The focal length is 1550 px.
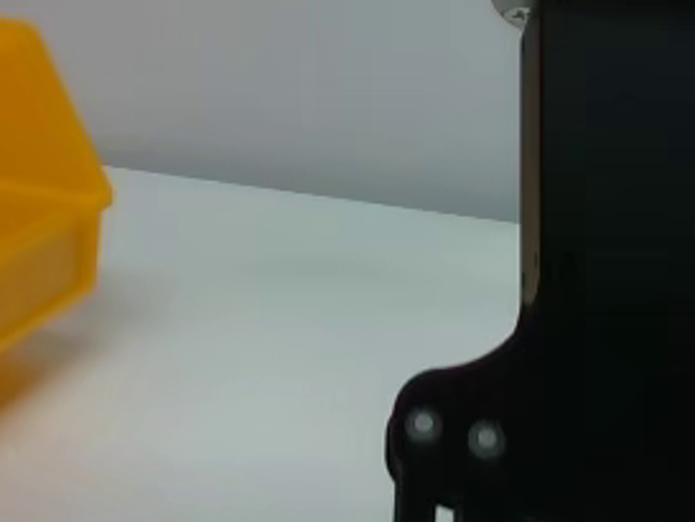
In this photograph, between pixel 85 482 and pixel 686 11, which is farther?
pixel 85 482

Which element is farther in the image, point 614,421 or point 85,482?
point 85,482

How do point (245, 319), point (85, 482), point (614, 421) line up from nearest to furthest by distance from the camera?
point (614, 421), point (85, 482), point (245, 319)

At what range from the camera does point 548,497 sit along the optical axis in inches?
8.70

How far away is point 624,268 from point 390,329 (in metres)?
0.412

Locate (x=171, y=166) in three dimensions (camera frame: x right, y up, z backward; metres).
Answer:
(-0.101, 0.054, -0.891)

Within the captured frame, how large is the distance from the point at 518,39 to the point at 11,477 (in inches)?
17.89

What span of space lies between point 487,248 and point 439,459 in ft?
1.808

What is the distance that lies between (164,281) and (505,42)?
26.7cm

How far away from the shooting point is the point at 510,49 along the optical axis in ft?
2.762

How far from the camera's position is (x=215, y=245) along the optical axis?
73.3 centimetres

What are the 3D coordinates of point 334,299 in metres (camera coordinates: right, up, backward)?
(-0.006, -0.017, -0.671)

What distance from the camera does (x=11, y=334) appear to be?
50.9 cm

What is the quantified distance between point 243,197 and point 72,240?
281mm

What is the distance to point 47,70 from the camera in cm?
56.3

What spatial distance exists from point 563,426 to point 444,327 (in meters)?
0.422

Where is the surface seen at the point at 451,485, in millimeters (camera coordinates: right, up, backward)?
(15, -32, -221)

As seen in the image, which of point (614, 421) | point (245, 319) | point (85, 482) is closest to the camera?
point (614, 421)

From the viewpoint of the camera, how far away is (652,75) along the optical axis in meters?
0.230

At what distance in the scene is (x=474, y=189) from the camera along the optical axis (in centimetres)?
86.5

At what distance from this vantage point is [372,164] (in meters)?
0.871

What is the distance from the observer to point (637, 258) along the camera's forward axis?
0.742ft
